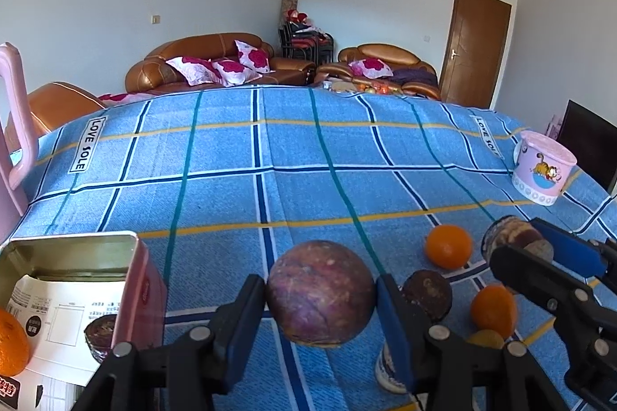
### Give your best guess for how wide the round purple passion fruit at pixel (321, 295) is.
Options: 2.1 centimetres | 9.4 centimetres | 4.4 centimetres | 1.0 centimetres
4.4 centimetres

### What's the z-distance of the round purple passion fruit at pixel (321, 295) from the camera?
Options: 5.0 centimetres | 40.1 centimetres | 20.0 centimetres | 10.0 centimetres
10.0 centimetres

